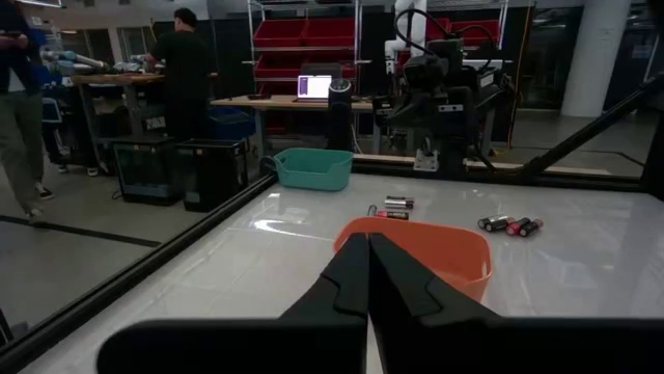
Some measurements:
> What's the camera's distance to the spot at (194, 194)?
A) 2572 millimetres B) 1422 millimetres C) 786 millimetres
A)
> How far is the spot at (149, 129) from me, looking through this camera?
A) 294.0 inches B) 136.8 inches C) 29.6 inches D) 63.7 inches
B)
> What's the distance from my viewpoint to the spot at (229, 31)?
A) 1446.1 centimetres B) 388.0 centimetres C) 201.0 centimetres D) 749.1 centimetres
B)
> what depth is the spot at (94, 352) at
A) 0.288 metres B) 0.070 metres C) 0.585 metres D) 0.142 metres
A)
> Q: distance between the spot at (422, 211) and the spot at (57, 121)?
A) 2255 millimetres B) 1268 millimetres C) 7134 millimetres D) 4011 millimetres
D)
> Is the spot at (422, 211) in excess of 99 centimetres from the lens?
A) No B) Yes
A)
